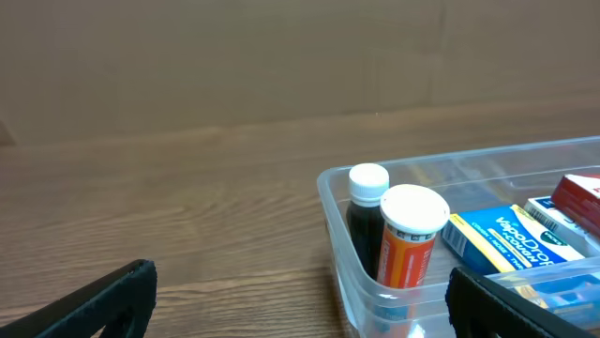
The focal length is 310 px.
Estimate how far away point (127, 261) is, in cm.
31.3
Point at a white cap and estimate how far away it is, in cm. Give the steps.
Position in the image: (369, 176)
Endpoints: (368, 163), (368, 207)
Apparent span = 207 - 163 = 44 px
True span ~ 3.3 cm
Depth = focal length * true span / apparent span = 310 * 3.3 / 44 = 23.2 cm
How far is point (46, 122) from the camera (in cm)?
54.7
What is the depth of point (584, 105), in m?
0.618
